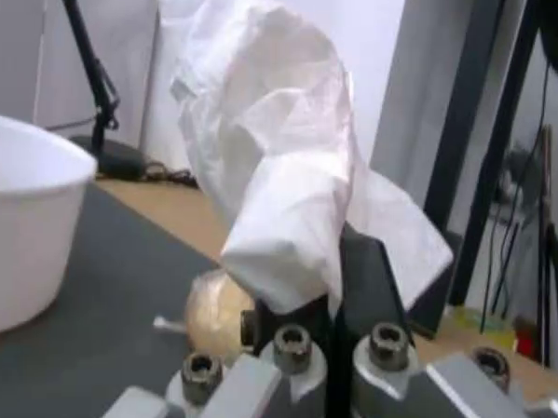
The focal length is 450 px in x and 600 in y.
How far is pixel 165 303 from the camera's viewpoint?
1.476 ft

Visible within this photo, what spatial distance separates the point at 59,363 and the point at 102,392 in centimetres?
4.1

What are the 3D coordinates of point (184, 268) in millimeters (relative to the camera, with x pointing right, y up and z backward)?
(-113, -54, -541)

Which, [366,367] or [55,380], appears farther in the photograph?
[55,380]

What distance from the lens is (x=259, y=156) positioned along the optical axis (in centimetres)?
12.1

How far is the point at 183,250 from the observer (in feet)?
1.928

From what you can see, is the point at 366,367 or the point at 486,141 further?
the point at 486,141

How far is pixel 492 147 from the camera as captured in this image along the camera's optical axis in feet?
4.203

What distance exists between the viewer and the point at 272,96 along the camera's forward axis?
123mm

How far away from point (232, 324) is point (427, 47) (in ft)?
2.140

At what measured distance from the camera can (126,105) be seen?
41.14 inches

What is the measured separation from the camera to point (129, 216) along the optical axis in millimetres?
643

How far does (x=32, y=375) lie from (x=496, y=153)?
1.234 m

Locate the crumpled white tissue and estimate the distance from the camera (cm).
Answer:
(271, 144), 12.0 cm

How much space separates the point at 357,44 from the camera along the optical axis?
2.558 ft

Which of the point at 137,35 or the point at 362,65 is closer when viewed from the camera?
the point at 362,65

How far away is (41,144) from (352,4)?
538 mm

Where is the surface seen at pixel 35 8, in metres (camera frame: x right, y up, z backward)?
(-0.625, 0.385, -1.162)
